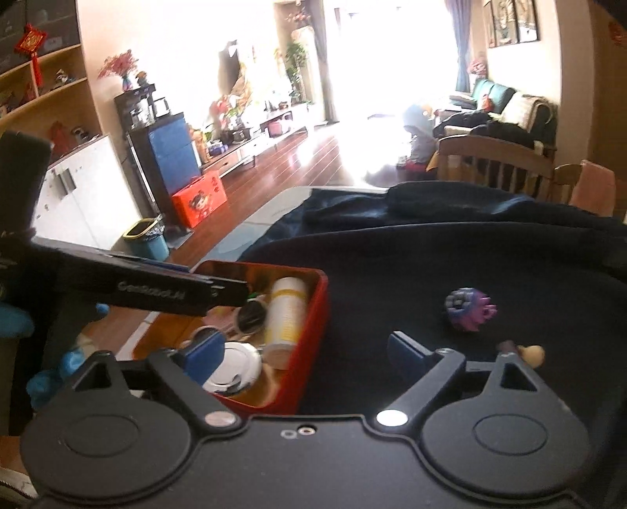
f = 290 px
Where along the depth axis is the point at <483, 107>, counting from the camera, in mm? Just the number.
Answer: 2240
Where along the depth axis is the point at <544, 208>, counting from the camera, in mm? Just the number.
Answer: 374
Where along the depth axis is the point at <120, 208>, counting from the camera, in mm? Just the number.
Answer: 1676
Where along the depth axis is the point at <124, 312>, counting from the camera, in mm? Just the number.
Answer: 1542
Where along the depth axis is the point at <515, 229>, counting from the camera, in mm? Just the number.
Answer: 360
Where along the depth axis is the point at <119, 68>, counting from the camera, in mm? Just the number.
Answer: 1456
